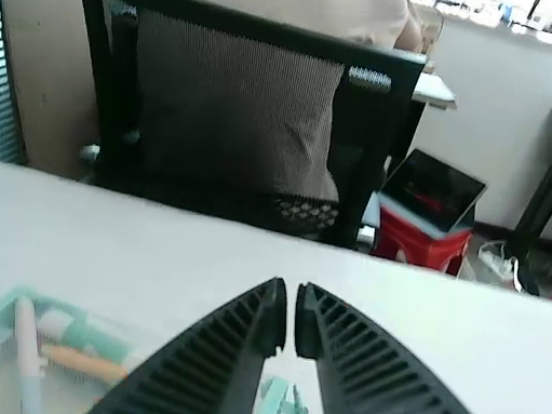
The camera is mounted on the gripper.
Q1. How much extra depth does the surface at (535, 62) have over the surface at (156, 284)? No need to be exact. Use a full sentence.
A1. The depth gap between the surface at (156, 284) and the farther surface at (535, 62) is 140 centimetres.

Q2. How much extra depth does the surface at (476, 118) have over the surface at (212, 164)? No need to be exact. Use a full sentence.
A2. The depth gap between the surface at (212, 164) and the farther surface at (476, 118) is 120 centimetres.

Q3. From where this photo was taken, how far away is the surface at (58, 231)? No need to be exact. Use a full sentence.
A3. The z-distance from the camera to the surface at (58, 231) is 49 centimetres.

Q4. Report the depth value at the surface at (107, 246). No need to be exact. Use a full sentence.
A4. Seen from the camera, the surface at (107, 246) lies at a depth of 49 centimetres.

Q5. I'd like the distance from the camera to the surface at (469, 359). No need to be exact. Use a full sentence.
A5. Looking through the camera, the surface at (469, 359) is about 46 centimetres away.

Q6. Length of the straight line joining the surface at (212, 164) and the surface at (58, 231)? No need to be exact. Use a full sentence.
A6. The distance of the surface at (212, 164) from the surface at (58, 231) is about 32 centimetres.

